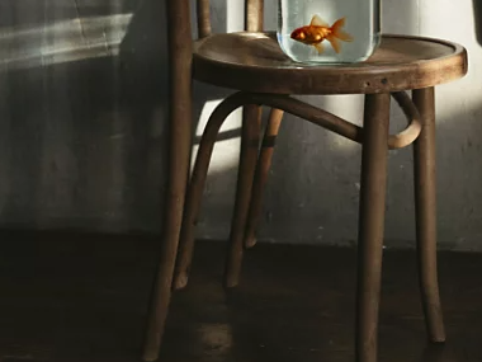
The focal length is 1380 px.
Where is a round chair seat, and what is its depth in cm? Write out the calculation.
Pixel: (325, 79)
Endpoints: (193, 64), (467, 69)
Size in pixels = √((467 - 193)² + (69 - 64)²) = 274 px
Physical size ≈ 38.4 cm
Depth = focal length · physical size / size in pixels = 1380 · 38.4 / 274 = 193.4 cm
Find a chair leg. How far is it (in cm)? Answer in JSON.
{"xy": [371, 254], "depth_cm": 188.3}
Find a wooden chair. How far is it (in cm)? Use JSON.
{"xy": [273, 85], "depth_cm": 189.1}
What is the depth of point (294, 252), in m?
2.54
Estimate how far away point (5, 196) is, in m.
2.68
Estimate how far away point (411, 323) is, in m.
2.21
